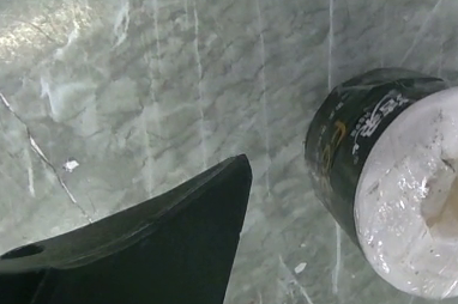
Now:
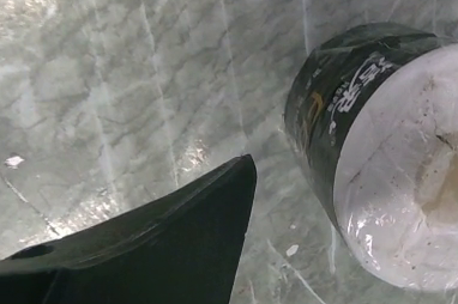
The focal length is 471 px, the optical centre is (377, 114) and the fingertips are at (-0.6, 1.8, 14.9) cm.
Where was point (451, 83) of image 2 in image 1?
[456, 117]
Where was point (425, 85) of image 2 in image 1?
[435, 117]
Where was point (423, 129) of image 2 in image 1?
[432, 153]
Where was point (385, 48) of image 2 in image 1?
[401, 87]
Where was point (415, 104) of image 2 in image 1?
[426, 132]
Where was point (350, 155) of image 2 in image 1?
[370, 171]
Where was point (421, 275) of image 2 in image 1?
[422, 281]
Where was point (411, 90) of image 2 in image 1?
[424, 120]
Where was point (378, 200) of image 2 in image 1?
[391, 211]
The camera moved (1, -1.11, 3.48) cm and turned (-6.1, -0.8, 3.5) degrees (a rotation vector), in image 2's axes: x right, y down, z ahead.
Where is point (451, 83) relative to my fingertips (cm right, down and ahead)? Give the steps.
Same point in image 1: (456, 117)
Lens distortion: small
Without the rotation = (456, 117) rotated by (6.1, 0.8, -3.5) degrees = (462, 62)
Parallax in y = 62 - 83 = -21 px
Pixels from centre = 62 - 114 = -52 px
Depth = (focal length × move down - pixels from centre × move ahead) / parallax = (471 × (-1.11) - (-52) × 3.48) / (-21) = (-522.81 - (-180.96)) / (-21) = -341.85 / (-21) = 16.3 cm
Right of the camera = (x - centre x) × depth / focal length = (451 - 377) × 16.3 / 471 = 2.6 cm
Down from the camera = (y - centre y) × depth / focal length = (83 - 114) × 16.3 / 471 = -1.1 cm
Offset = (right, down, depth) - fingertips = (2.6, -1.1, 16.3) - (-0.6, 1.8, 14.9) = (3.2, -2.9, 1.4) cm
Between the fingers? no
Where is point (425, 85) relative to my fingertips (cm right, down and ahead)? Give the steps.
Same point in image 1: (435, 117)
Lens distortion: small
Without the rotation = (435, 117) rotated by (6.1, 0.8, -3.5) degrees = (441, 63)
Parallax in y = 63 - 85 = -22 px
Pixels from centre = 63 - 114 = -51 px
Depth = (focal length × move down - pixels from centre × move ahead) / parallax = (471 × (-1.11) - (-51) × 3.48) / (-22) = (-522.81 - (-177.48)) / (-22) = -345.33 / (-22) = 15.7 cm
Right of the camera = (x - centre x) × depth / focal length = (425 - 377) × 15.7 / 471 = 1.6 cm
Down from the camera = (y - centre y) × depth / focal length = (85 - 114) × 15.7 / 471 = -1.0 cm
Offset = (right, down, depth) - fingertips = (1.6, -1.0, 15.7) - (-0.6, 1.8, 14.9) = (2.2, -2.8, 0.8) cm
Between the fingers? no
